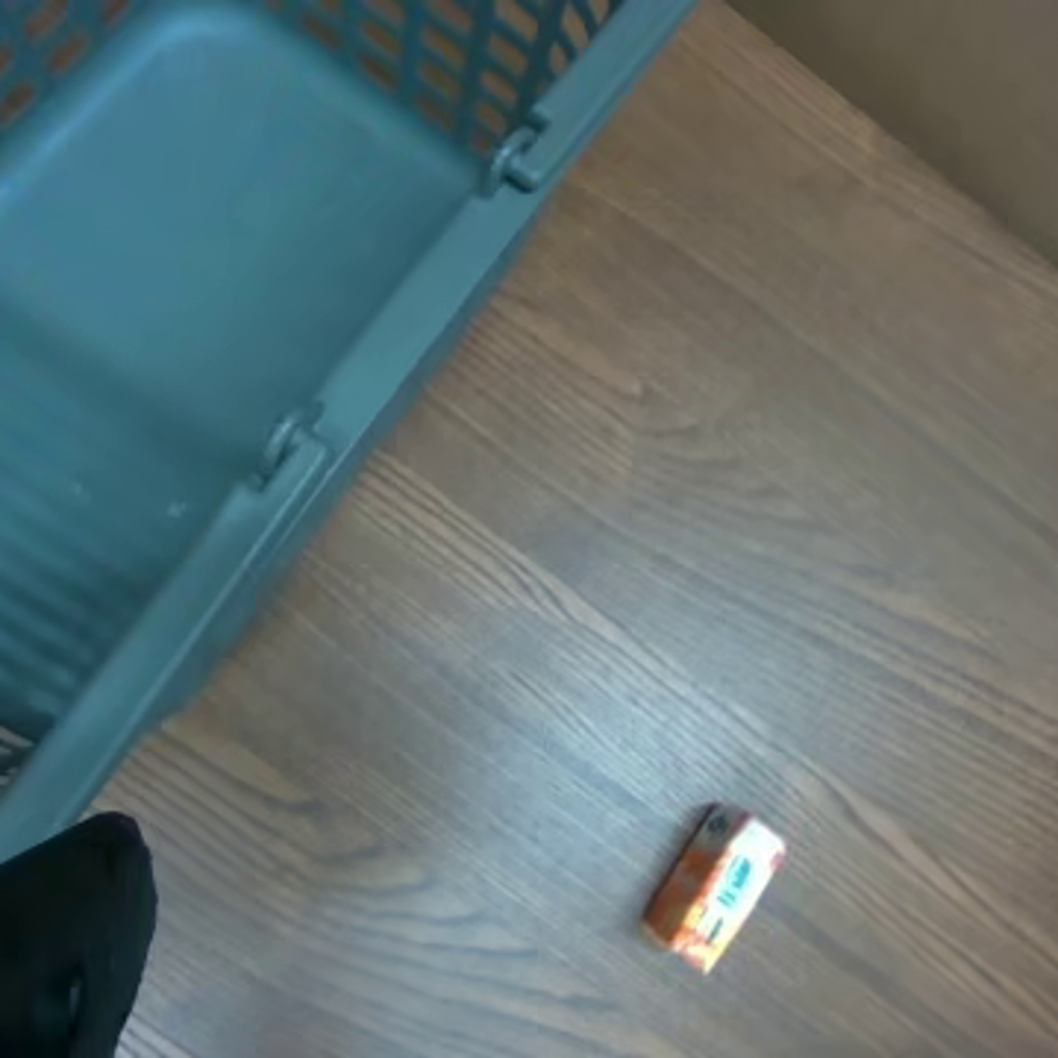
Q1. Direction check: does moving the orange packet to the large grey plastic basket at 107,236 mean going left or right in the image?
A: right B: left
A1. B

Q2. Image-space vertical direction of the orange packet relative to the large grey plastic basket at 107,236: up or down?
A: up B: down
A2. B

Q3. Quick check: is the orange packet more than 2 cm wide?
A: Yes B: No
A3. A

